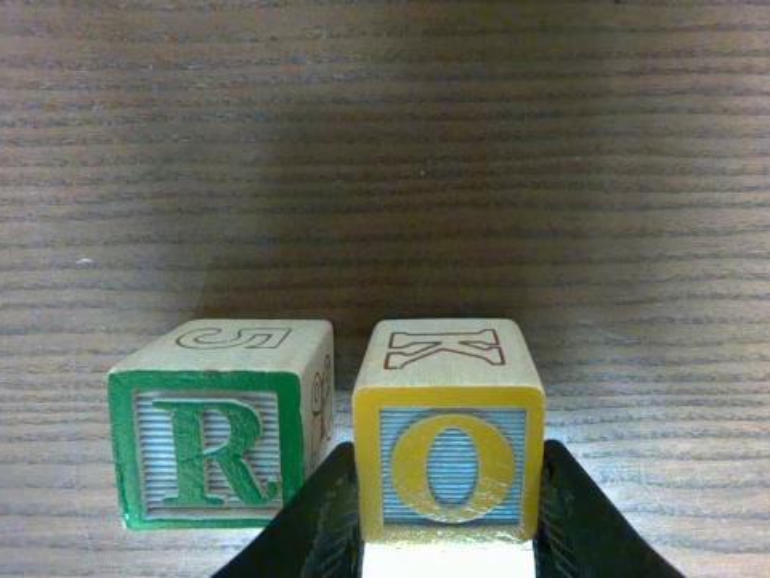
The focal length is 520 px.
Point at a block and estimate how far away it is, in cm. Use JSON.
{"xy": [446, 395], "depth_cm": 7.8}
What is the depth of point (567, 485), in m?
0.07
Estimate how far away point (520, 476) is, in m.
0.08
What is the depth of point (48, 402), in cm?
11.0
